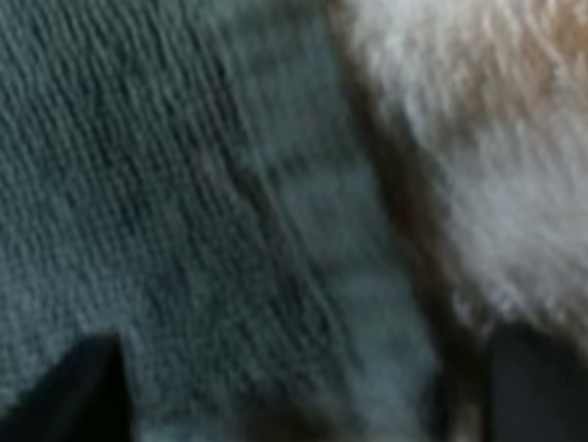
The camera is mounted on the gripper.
Prompt: What's the range from the camera to pixel x=226, y=103 in cm? Roughly is fine.
Response: Roughly 11 centimetres.

Prompt: how far away is pixel x=223, y=215 from the camera in this shot
Use cm. Roughly is fine.
Response: Roughly 11 centimetres.

Prompt: Has pixel x=446, y=112 got more than 20 centimetres of space between it and the camera? Write 1 for yes and 0 for no.
Response: 0

Prompt: What's the depth to pixel x=537, y=7 in cm? Roughly is fine.
Response: Roughly 10 centimetres.

Prompt: the depth at pixel x=548, y=84 in cm? Roughly is fine.
Response: Roughly 10 centimetres.

Prompt: Tell me the distance from the viewpoint to pixel x=491, y=212. Use cm. Roughly is fine.
Response: Roughly 10 centimetres.

Prompt: How far is pixel x=476, y=210 from where the picture was taken in cm? Roughly is fine.
Response: Roughly 10 centimetres.

